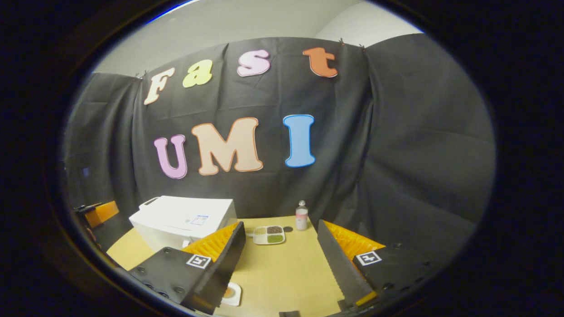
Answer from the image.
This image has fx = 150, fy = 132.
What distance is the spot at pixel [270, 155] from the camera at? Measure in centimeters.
Approx. 75.2 centimetres.
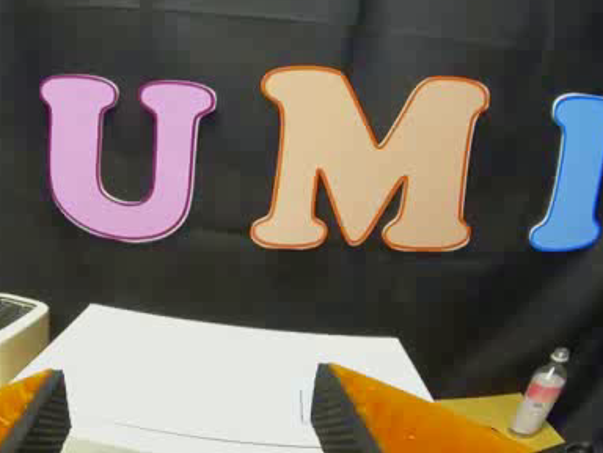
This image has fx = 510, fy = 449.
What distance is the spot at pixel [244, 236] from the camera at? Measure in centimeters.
Approx. 76.4 centimetres.
